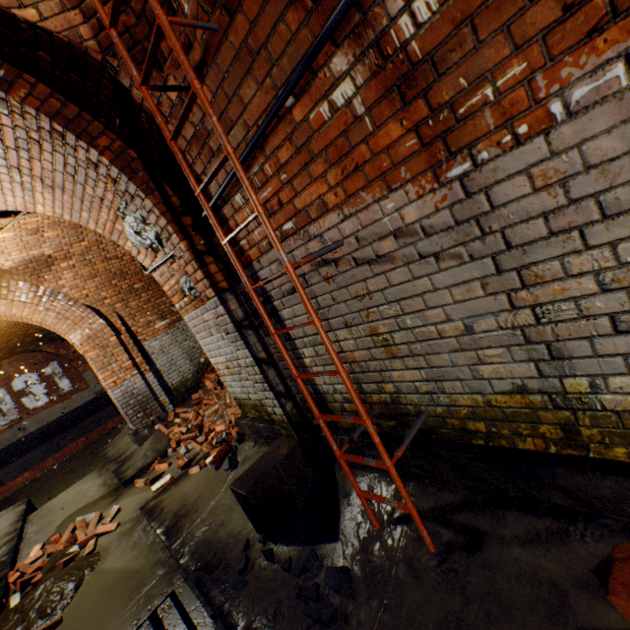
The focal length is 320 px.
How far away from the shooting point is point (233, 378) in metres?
3.98

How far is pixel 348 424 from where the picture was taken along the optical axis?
2.76m

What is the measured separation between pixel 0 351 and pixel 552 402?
20.3 m

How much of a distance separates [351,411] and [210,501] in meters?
2.40

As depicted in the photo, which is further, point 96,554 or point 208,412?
point 208,412

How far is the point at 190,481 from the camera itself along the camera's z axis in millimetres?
4469

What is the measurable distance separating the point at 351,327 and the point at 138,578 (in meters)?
3.69

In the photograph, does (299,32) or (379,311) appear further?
(379,311)

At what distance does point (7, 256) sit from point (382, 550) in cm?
734

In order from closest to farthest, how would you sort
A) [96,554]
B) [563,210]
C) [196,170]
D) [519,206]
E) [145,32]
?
[563,210] → [519,206] → [145,32] → [196,170] → [96,554]

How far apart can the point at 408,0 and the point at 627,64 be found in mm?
755

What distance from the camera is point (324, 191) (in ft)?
5.95

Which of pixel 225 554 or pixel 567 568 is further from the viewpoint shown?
pixel 225 554

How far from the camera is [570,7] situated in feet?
3.11

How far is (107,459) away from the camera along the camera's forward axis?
7879mm

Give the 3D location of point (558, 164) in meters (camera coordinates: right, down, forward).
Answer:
(0.87, -0.54, 1.13)

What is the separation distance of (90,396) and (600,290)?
2339 centimetres

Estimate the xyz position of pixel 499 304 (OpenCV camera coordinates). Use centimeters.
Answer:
(87, -5, 149)

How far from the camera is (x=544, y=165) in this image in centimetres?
116

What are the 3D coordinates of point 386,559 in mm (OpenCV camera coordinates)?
(458, 1571, 2023)

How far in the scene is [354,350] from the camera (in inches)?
89.9

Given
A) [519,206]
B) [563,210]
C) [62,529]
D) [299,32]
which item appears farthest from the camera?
[62,529]

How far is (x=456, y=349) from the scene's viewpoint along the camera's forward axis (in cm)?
174
